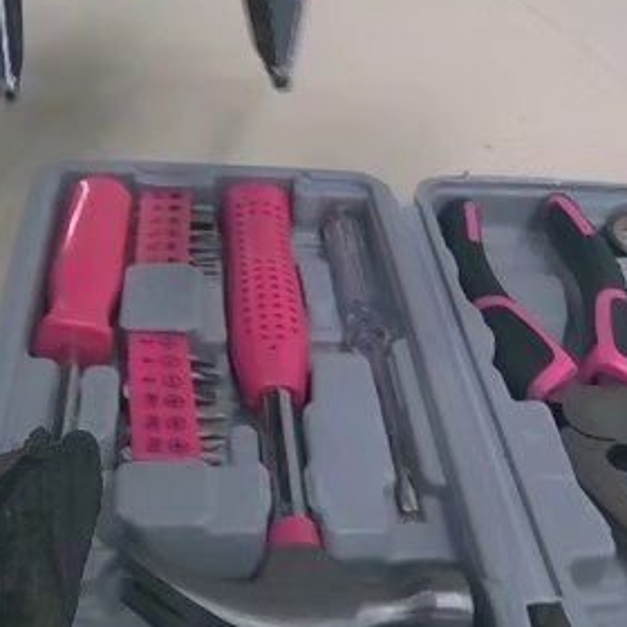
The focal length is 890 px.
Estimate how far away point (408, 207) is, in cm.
31.1
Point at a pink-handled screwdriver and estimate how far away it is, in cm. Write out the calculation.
Position in the image: (86, 274)
Edges: (47, 297), (115, 311)
Apparent size = √((115 − 47)² + (311 − 297)²) = 69 px
Real size ≈ 2.0 cm
Depth = focal length × real size / apparent size = 890 × 2.0 / 69 = 25.8 cm
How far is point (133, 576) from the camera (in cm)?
19.1
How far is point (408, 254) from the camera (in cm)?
28.4
